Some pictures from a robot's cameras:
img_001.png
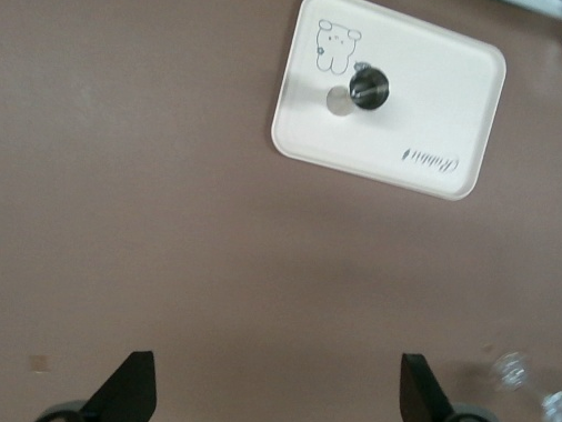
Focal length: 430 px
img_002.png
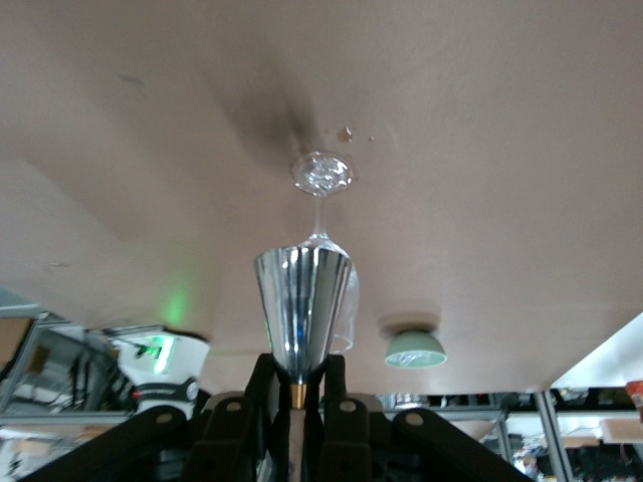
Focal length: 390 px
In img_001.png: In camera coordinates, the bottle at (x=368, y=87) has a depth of 464 millimeters.
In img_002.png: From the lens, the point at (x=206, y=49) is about 316 millimeters away.
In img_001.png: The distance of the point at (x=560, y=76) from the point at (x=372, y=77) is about 359 millimeters.
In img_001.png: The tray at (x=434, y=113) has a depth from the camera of 599 millimeters.
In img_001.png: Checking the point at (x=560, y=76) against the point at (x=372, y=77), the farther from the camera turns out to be the point at (x=560, y=76).
